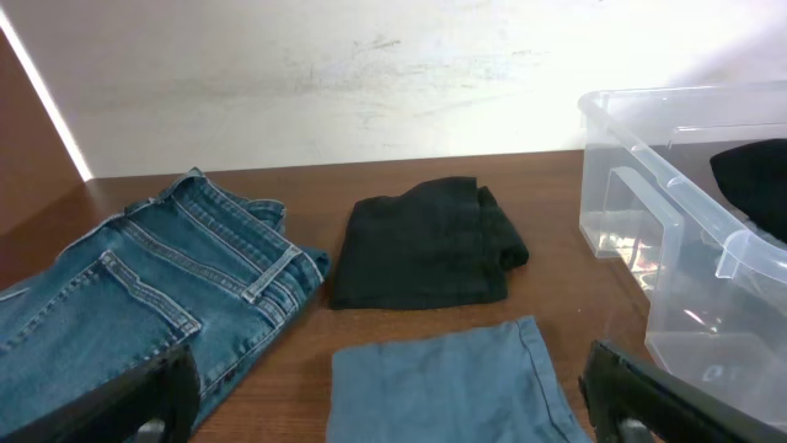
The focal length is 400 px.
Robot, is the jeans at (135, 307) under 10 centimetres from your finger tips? No.
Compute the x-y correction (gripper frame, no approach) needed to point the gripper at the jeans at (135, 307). Left 20.7 centimetres and down 12.7 centimetres.
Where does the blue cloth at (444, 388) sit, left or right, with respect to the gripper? Right.
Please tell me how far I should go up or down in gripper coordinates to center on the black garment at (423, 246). Down 12.4 centimetres.
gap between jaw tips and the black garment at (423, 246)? 30.4 centimetres.
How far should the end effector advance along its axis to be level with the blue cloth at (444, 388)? 9.8 centimetres.
